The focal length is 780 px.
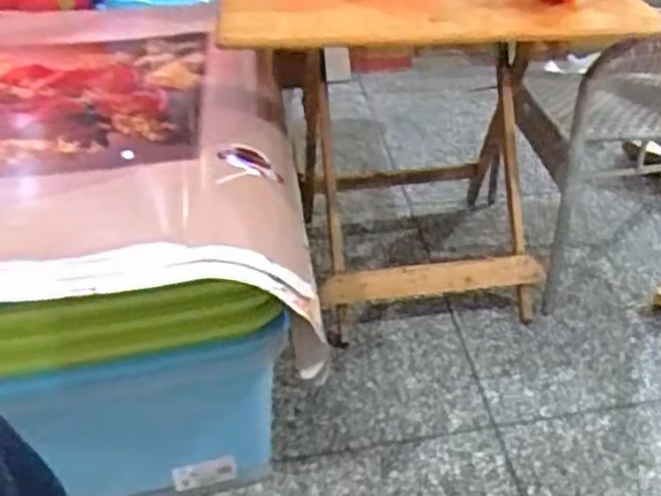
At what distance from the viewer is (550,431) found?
142.0 cm

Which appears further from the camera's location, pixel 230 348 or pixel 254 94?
pixel 254 94

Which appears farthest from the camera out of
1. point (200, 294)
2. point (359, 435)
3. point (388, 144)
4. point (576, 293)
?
point (388, 144)

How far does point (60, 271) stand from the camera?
3.270 ft

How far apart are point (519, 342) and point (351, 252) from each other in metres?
0.535

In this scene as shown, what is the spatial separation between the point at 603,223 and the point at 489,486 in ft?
3.211

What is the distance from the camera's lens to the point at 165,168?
118.6 cm

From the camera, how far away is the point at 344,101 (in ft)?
8.939

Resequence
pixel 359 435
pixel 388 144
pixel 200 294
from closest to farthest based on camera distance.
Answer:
1. pixel 200 294
2. pixel 359 435
3. pixel 388 144

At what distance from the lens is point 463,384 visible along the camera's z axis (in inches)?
60.93

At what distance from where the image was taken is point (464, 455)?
1.392 m

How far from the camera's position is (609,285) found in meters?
1.784

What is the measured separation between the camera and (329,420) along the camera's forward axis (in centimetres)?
149.6

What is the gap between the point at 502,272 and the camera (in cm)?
166.7

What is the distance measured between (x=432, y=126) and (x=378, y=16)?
139.4 cm

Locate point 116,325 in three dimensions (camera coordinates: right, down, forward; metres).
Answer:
(-0.288, 0.105, 1.133)

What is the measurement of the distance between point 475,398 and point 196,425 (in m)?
0.535

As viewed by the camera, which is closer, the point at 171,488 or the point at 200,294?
the point at 200,294

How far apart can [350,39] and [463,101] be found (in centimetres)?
152.5

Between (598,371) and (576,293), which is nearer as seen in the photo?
(598,371)

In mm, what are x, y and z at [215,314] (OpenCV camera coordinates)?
(-160, 93, 1156)

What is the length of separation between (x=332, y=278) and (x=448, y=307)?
0.295 m

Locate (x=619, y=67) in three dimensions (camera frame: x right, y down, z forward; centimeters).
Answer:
(55.5, -34.9, 143.1)
